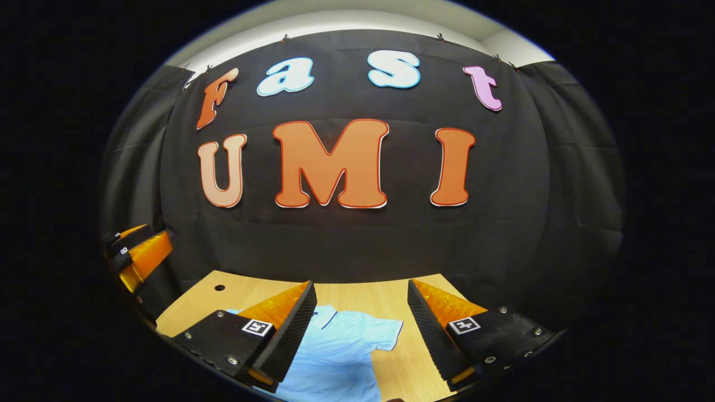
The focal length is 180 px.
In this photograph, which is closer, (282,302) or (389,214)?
(282,302)

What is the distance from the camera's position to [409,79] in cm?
45.0

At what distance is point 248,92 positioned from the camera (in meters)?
0.453

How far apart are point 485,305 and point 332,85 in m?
1.220

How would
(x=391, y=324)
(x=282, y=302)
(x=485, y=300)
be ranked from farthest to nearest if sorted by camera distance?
(x=485, y=300)
(x=391, y=324)
(x=282, y=302)

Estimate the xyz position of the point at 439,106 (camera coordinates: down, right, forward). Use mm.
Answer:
(-384, 278, 476)

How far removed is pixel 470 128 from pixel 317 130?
526 millimetres

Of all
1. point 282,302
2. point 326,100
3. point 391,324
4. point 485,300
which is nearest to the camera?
point 282,302

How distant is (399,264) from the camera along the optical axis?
2.072 feet

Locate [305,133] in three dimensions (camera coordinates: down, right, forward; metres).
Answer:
(-0.248, -0.160, 0.488)

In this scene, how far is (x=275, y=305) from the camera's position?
9.5 cm

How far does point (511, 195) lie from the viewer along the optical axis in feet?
1.728

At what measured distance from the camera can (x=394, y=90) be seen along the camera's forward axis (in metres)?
0.463

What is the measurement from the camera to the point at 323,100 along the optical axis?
470mm

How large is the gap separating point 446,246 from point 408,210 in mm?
249

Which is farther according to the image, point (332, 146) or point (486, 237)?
point (486, 237)

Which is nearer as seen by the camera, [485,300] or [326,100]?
[326,100]

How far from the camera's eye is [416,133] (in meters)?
0.501

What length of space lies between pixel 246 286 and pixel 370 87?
961 mm

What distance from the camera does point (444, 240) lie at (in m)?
0.610

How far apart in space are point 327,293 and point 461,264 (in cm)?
57.4

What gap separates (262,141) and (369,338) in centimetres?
74.5

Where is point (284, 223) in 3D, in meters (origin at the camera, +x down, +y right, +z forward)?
(0.069, -0.251, 0.564)
